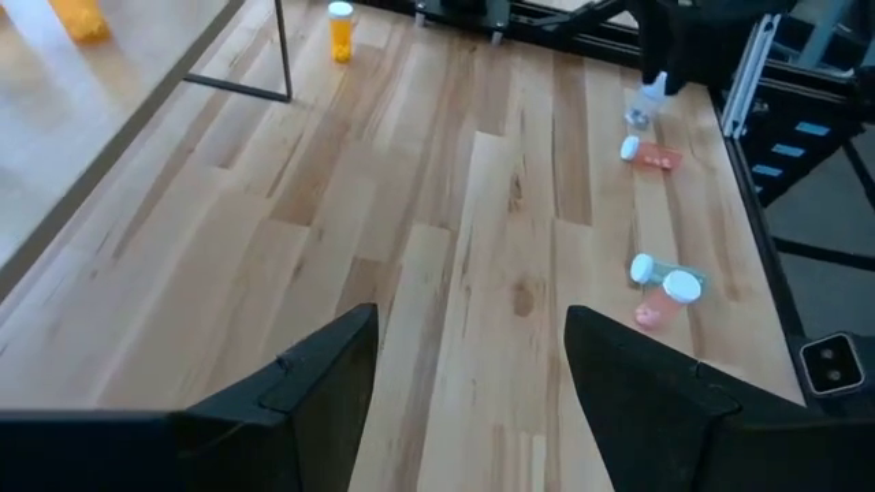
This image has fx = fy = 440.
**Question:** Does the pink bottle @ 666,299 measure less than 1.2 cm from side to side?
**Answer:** No.

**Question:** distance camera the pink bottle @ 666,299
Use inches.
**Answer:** 13.9 in.

